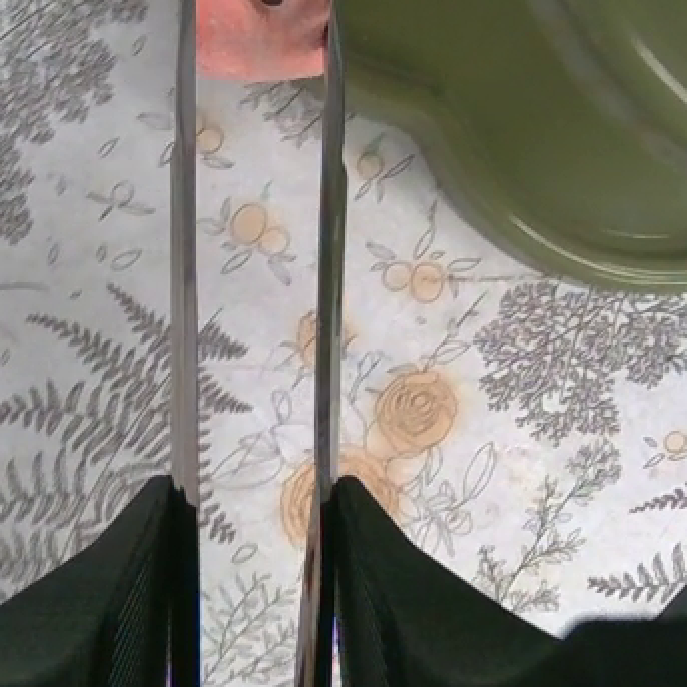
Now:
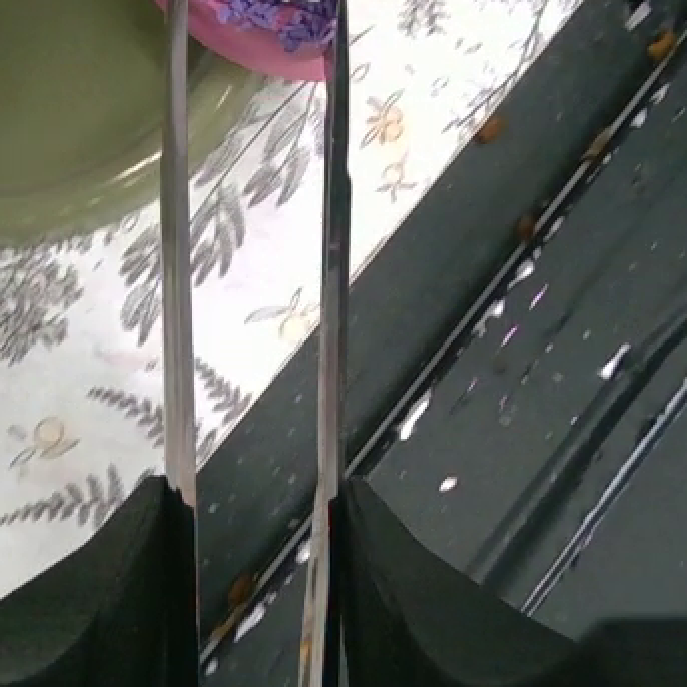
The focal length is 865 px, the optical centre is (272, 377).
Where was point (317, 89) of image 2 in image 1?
out of view
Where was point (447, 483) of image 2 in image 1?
out of view
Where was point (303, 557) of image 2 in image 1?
out of view
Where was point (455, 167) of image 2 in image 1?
out of view
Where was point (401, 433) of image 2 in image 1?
out of view
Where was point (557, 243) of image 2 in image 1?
out of view
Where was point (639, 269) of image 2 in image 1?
out of view
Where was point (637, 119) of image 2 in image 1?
out of view
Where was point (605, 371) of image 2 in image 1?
out of view
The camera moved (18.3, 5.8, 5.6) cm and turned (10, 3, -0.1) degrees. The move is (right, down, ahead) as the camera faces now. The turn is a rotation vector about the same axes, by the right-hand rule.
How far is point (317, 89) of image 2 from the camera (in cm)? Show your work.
In image 1: out of view, so can't triangulate
Depth by eye ≈ 24.4 cm
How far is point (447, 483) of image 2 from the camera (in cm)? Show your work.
In image 1: out of view, so can't triangulate
Depth by eye ≈ 24.3 cm
